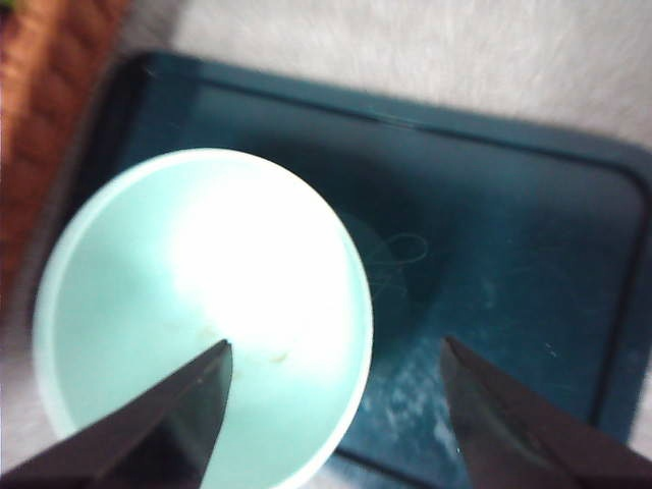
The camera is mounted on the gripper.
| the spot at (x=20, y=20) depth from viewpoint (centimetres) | 20 |
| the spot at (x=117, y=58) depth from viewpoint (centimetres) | 24 |
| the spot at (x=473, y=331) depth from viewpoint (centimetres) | 19 |
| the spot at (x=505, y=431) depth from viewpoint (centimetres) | 8 |
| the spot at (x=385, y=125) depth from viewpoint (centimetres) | 20 |
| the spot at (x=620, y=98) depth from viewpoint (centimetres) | 19 |
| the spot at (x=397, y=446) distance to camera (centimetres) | 19 |
